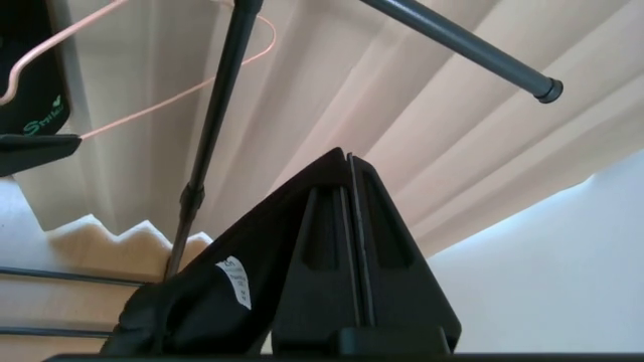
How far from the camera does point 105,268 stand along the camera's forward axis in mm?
1108

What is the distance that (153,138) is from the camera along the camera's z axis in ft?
2.811

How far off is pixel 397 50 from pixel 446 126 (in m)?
0.216

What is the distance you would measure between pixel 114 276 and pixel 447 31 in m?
1.249

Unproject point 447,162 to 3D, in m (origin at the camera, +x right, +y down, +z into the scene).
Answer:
(0.319, -0.046, 0.815)

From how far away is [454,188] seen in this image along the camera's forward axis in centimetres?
90.4

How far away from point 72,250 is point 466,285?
1354mm

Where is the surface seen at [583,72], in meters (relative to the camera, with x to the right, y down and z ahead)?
(0.479, -0.196, 0.585)

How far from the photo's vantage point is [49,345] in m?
0.934

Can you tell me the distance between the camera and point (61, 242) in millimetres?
1094

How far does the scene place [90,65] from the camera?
59.5cm

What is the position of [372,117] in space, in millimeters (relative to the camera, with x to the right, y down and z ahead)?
(115, -139, 714)

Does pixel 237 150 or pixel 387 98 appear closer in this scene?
pixel 387 98

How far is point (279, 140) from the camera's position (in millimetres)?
792

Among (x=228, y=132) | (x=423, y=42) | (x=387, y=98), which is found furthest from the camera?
(x=228, y=132)

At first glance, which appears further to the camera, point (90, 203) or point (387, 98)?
point (90, 203)

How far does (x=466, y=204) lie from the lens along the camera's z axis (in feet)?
3.167

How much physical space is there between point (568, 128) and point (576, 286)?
0.416 meters

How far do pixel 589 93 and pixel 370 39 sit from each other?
0.441m

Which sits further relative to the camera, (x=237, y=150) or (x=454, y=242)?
(x=454, y=242)

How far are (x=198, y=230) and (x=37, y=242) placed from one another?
506 millimetres

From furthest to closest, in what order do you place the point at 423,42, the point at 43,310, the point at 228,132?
the point at 43,310 > the point at 228,132 > the point at 423,42

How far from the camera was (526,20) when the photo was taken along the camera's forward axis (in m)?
0.518
